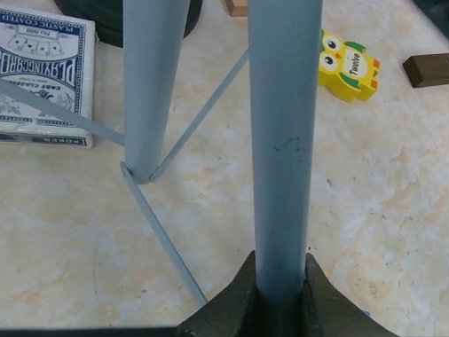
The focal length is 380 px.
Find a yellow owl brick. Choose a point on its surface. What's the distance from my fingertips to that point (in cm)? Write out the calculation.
Where the fingertips would meet: at (282, 263), depth ≈ 14.9 cm
Yellow owl brick: at (347, 68), depth ≈ 34.1 cm
Forward = object depth − fingertip depth = 34.1 − 14.9 = 19.2 cm
Right of the fingertips ≈ 5.8 cm
Down from the fingertips ≈ -14.8 cm
Distance = √(forward² + right² + down²) = √(19.2² + 5.8² + (-14.8)²) = 24.9 cm
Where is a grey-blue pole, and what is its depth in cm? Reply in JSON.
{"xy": [154, 18], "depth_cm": 11.5}
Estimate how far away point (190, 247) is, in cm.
26.1
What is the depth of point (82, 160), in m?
0.252
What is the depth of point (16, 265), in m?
0.221
